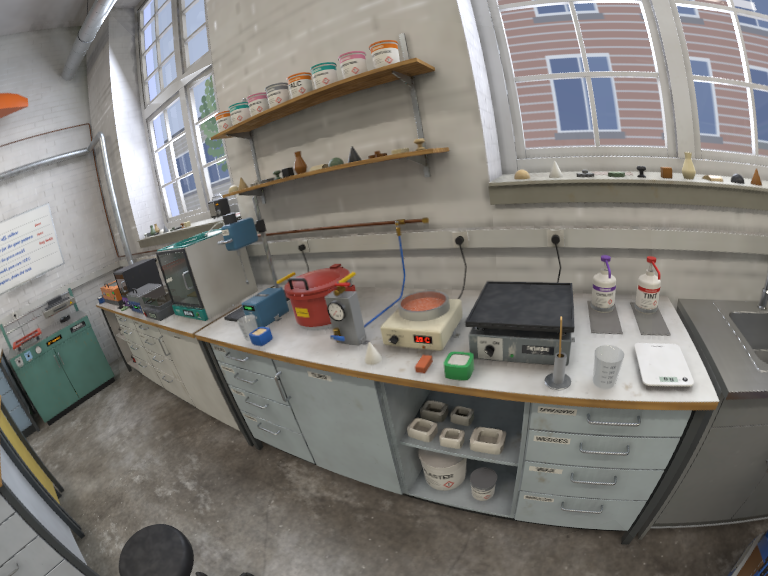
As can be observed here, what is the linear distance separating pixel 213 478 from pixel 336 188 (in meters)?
1.900

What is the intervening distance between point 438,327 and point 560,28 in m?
5.688

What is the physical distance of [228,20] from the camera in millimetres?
1552

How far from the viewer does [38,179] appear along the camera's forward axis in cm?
247.0

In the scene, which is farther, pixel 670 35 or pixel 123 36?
pixel 123 36

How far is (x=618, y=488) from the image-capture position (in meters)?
0.856

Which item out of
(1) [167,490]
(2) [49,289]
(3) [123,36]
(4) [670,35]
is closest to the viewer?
(4) [670,35]

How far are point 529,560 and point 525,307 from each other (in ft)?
3.622

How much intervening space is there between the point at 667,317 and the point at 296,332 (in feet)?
5.061

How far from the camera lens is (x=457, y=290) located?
1.600 meters

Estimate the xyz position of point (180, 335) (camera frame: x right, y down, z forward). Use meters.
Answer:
(-1.259, 0.294, 1.849)

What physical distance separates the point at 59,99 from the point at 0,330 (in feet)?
9.625

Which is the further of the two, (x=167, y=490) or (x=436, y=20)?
(x=167, y=490)

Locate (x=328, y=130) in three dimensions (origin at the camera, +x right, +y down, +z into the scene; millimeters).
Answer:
(-279, -793, 1585)

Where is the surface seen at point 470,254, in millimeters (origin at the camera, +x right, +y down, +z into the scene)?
(391, -152, 1512)

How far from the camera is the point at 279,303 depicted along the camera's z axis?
5.419ft

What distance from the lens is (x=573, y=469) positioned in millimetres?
917

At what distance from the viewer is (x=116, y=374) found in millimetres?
3178

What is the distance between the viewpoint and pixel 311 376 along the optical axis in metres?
1.323

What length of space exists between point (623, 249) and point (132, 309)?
10.540 ft

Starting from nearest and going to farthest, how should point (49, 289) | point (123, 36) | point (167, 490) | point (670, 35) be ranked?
point (670, 35)
point (167, 490)
point (123, 36)
point (49, 289)

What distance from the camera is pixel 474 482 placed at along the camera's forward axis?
1.276 m
